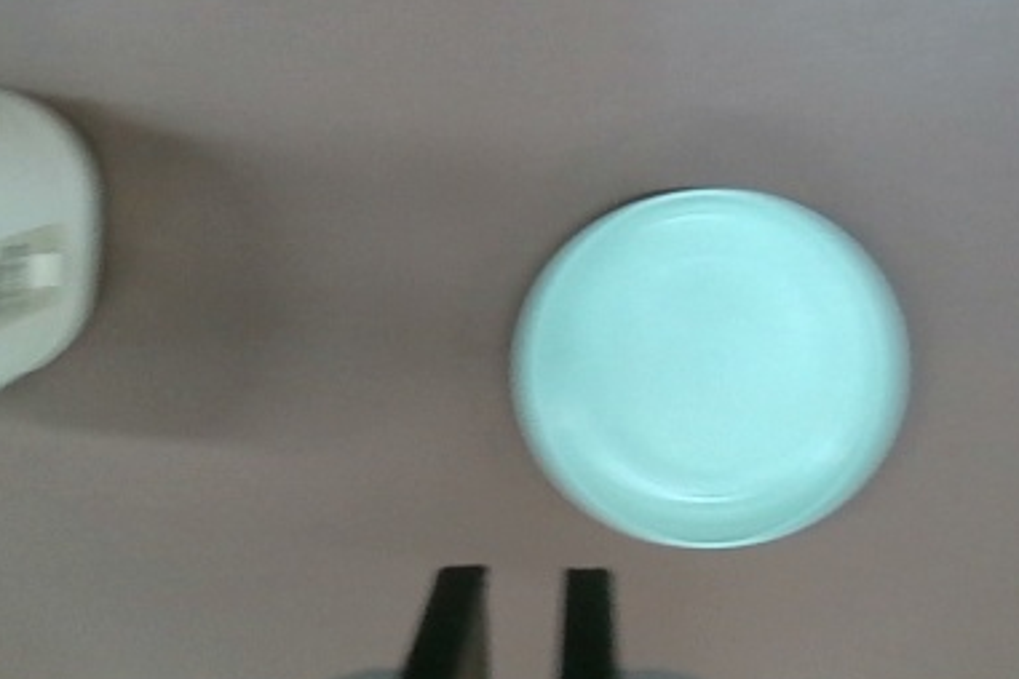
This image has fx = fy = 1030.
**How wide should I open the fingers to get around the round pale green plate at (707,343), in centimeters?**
21.2

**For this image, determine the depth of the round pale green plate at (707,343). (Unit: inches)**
22.1

